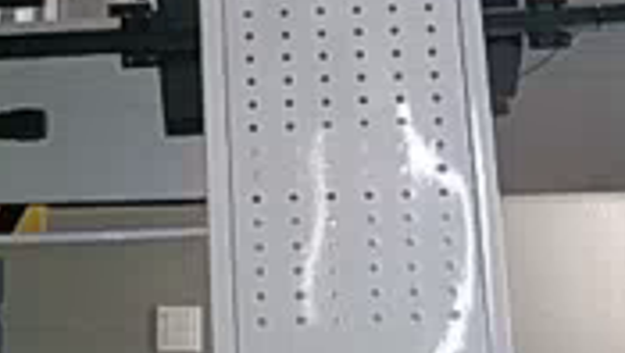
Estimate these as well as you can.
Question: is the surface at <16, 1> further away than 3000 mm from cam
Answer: no

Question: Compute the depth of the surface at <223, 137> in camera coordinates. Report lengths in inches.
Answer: 20.4 in

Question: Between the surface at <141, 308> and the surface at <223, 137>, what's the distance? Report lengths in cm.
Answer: 164.9 cm

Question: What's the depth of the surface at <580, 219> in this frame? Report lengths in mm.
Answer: 2248 mm

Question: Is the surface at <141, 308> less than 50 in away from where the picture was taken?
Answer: no

